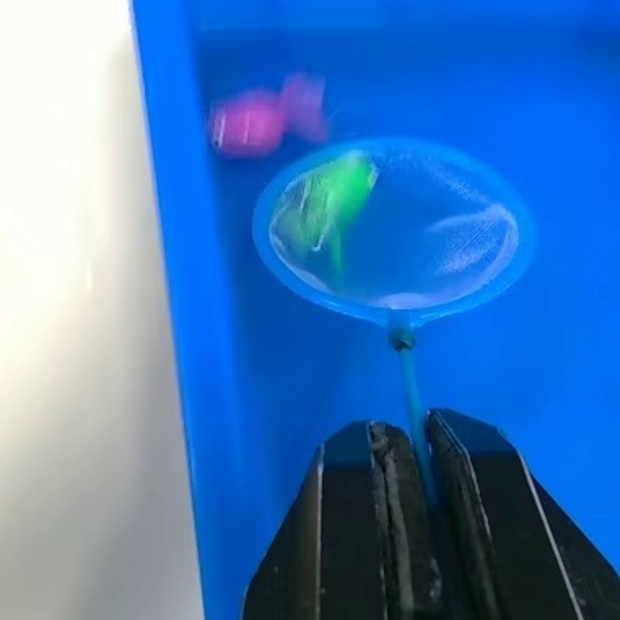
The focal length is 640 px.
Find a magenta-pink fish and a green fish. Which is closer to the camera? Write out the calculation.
Magenta-pink fish: at (248, 126), depth: about 19.2 cm
Green fish: at (336, 191), depth: about 16.6 cm
Compare the depths: 16.6 < 19.2
Closer: green fish
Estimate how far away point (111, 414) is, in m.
0.187
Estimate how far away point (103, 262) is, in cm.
20.0
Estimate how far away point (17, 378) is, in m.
0.187
